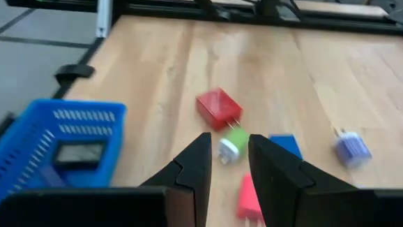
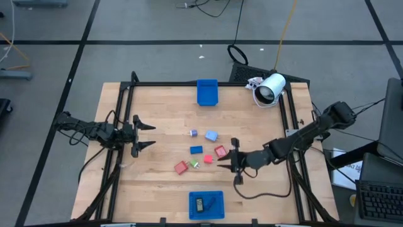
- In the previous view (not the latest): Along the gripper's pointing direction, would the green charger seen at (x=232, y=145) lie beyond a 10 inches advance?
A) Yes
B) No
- B
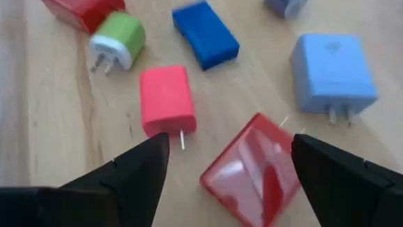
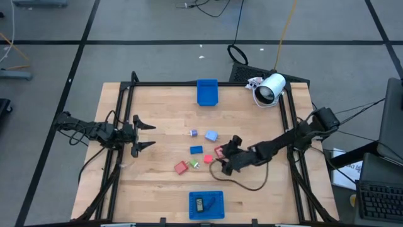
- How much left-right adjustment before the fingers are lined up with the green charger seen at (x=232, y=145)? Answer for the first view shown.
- 0.8 inches right
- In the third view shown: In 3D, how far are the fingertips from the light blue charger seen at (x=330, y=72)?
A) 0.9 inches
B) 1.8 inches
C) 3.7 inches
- C
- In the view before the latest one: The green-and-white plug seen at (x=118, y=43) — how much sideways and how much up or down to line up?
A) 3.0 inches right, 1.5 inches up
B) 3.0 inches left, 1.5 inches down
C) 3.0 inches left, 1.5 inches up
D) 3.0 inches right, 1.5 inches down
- C
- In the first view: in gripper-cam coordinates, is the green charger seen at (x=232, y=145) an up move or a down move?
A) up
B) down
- B
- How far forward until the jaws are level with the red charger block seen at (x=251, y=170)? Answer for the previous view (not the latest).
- 0.3 inches
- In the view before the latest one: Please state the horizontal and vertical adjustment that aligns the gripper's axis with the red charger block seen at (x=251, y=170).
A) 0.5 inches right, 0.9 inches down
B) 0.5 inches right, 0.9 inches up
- A
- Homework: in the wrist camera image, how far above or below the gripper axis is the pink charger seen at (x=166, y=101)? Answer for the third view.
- 0.3 inches up
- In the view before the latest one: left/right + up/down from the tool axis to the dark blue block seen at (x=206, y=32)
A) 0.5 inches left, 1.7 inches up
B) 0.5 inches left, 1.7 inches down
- A
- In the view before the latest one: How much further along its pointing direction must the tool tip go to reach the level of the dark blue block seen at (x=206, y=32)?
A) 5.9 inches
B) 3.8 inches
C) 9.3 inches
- B
